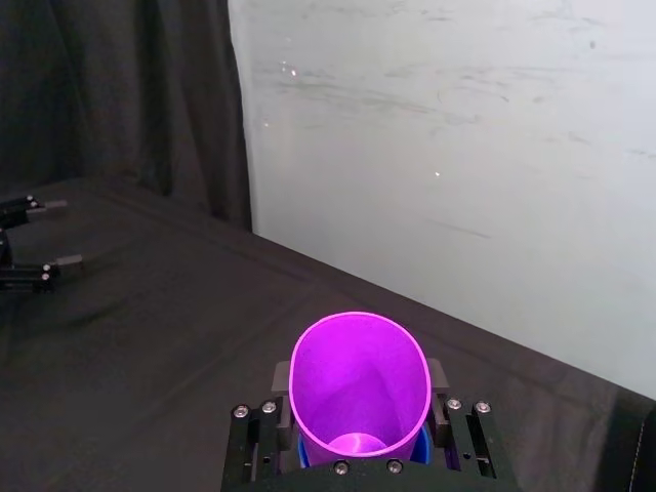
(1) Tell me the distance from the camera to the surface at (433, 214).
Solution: 71.9 centimeters
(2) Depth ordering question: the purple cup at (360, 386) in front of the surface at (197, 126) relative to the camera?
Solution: Yes
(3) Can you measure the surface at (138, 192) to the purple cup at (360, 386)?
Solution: 65.6 centimeters
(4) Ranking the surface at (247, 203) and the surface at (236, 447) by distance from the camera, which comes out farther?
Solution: The surface at (247, 203)
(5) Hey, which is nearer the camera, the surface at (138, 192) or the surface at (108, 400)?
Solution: The surface at (108, 400)
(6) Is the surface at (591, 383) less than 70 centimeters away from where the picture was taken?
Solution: Yes
